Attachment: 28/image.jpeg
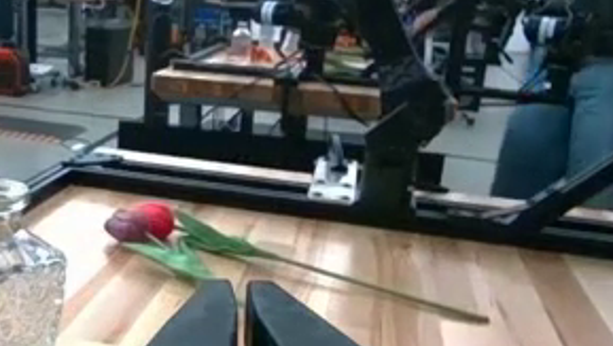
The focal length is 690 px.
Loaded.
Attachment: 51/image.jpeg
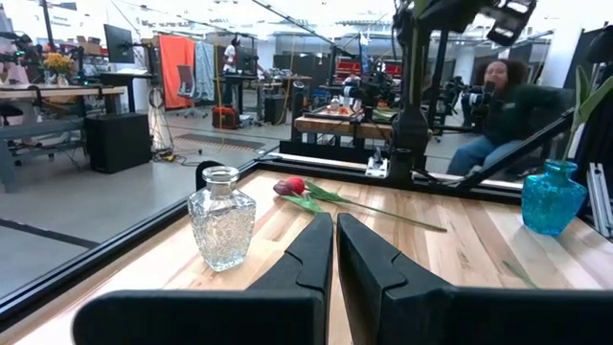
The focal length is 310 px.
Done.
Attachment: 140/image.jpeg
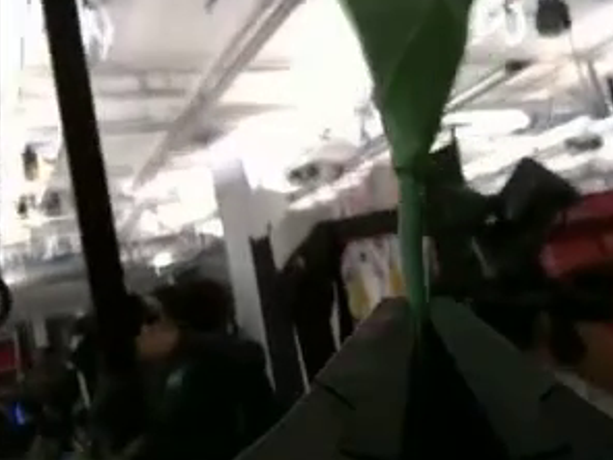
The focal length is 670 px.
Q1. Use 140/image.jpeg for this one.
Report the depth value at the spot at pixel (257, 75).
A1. roughly 4.74 m

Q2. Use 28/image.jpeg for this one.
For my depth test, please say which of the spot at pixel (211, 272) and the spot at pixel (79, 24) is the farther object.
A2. the spot at pixel (79, 24)

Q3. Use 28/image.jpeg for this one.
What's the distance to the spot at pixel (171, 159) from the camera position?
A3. roughly 0.88 m

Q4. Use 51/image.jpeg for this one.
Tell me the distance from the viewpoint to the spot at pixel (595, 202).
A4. roughly 0.59 m

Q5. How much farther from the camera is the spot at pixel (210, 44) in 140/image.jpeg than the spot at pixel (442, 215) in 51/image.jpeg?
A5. 3.78 m

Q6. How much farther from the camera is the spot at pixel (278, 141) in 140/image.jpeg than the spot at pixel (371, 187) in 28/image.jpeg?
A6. 3.89 m

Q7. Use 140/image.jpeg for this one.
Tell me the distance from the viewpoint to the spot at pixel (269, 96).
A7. roughly 4.71 m

